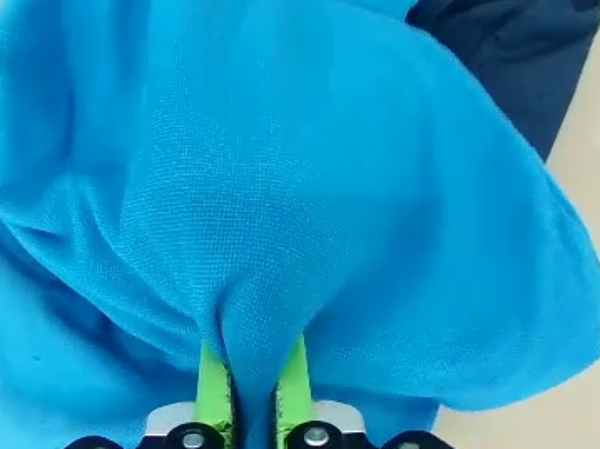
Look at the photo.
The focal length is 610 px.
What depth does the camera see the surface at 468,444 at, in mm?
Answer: ~339 mm
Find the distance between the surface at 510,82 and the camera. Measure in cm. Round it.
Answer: ~27 cm
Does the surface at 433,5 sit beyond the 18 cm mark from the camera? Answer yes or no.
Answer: Yes
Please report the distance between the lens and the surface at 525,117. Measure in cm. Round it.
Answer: ~27 cm
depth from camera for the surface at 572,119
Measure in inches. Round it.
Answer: ~12 in
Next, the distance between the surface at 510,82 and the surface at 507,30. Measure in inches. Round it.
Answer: ~1 in
